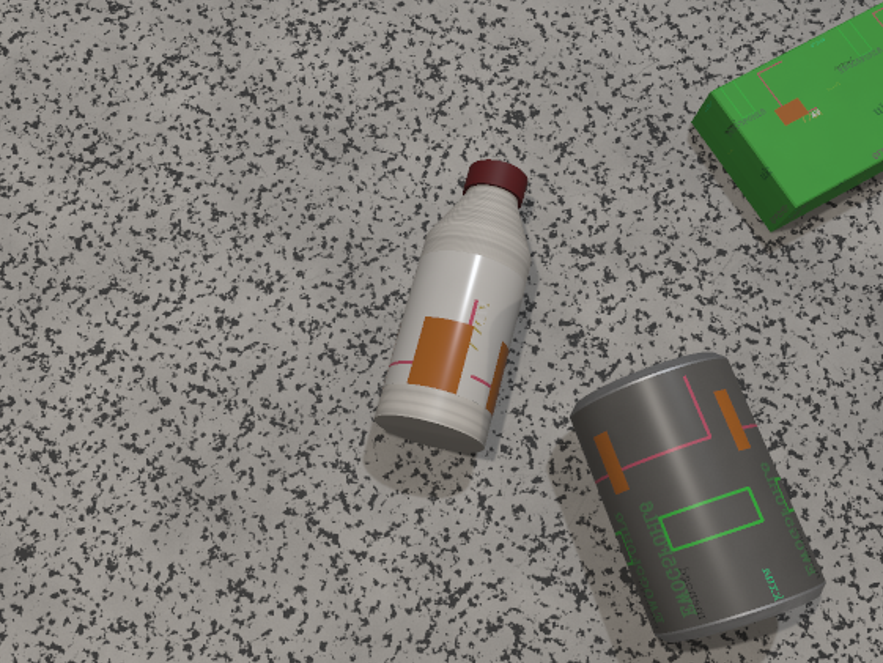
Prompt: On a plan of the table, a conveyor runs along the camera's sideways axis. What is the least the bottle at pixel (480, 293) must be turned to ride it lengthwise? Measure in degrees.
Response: 76

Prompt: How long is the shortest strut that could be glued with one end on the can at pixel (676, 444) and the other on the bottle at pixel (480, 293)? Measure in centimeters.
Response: 3.4

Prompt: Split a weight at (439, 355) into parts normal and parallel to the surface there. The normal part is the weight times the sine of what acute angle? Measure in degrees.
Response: 80

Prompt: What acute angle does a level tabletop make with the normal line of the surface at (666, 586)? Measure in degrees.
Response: 31

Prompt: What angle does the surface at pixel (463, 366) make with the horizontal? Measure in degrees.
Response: 15

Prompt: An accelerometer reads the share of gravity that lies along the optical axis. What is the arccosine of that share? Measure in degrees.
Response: 18

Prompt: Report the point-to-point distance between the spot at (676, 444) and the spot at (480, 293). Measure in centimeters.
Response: 10.7

